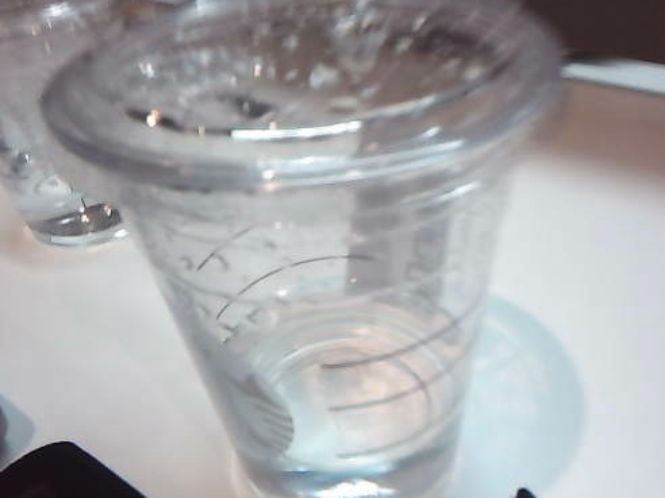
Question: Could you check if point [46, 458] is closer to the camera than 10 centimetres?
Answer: No.

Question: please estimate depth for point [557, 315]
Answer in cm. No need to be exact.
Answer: ~23 centimetres.

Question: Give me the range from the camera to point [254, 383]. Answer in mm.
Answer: ~216 millimetres.

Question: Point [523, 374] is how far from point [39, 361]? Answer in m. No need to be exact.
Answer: ~0.18 metres.

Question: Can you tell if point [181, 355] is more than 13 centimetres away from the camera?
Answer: Yes.

